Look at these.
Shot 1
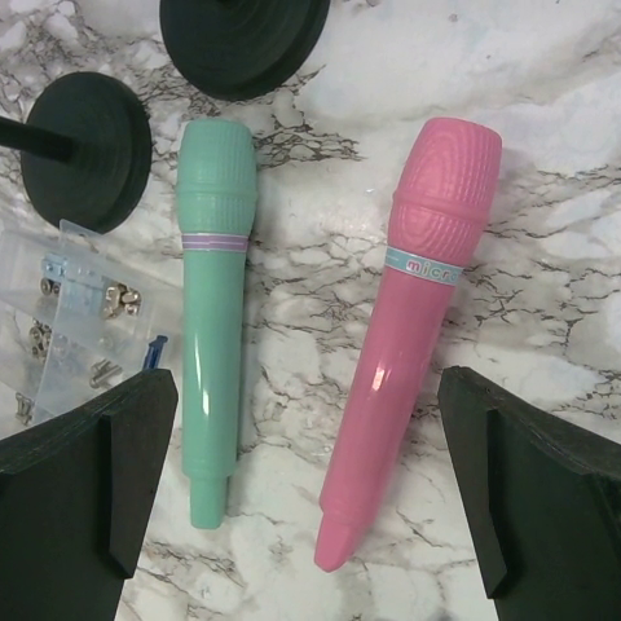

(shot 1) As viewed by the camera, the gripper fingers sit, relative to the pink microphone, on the left.
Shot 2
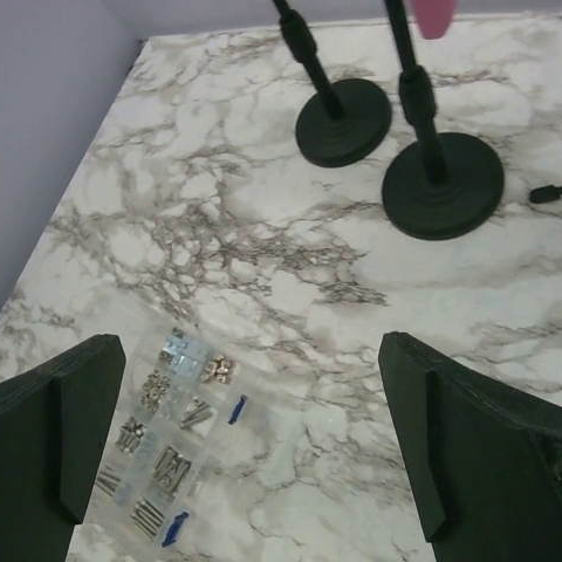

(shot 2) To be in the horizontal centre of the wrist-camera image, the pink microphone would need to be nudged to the left.
